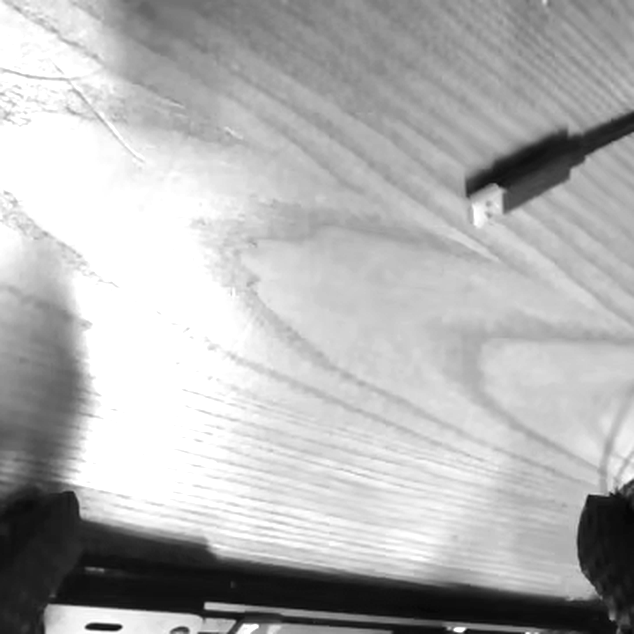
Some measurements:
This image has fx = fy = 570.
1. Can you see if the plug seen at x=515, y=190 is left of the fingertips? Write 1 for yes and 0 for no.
0
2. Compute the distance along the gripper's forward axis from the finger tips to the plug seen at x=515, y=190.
13.1 cm
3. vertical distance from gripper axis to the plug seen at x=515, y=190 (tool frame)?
Up: 2.3 cm
